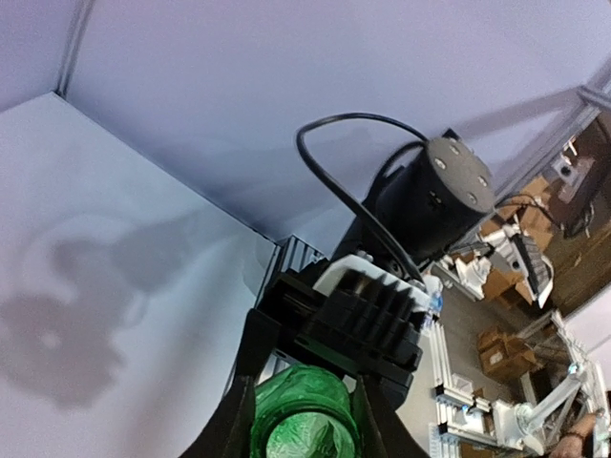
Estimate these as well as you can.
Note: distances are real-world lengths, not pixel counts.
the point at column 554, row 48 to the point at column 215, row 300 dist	828 millimetres
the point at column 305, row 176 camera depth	707 millimetres
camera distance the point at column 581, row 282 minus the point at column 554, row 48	3008 millimetres
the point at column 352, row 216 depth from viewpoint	745 millimetres
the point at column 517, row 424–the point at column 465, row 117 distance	858 millimetres
